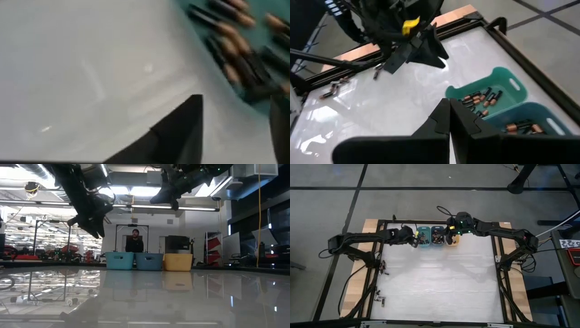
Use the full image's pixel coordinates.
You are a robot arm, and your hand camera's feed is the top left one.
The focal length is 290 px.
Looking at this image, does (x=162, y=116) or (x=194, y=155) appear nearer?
(x=194, y=155)

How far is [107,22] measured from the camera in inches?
9.51

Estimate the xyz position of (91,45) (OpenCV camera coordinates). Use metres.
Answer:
(-0.041, -0.029, 0.238)

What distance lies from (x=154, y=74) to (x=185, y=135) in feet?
0.510

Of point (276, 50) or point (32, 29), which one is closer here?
point (276, 50)

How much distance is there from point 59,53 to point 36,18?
36 mm

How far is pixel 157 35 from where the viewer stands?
23.5 centimetres

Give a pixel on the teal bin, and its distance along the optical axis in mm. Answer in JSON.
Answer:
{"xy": [270, 2], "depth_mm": 223}

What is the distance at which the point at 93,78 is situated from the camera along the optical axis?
0.761ft

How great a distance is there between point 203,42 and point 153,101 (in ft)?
0.195

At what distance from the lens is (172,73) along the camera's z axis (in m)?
0.227

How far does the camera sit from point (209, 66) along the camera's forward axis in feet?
0.734

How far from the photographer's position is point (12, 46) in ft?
0.801

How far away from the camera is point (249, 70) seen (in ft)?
0.681

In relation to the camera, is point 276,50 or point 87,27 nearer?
point 276,50

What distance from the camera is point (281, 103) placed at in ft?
0.290

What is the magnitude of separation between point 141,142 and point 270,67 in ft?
0.563

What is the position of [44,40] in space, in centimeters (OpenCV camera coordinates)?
(-7.7, -3.3, 24.3)
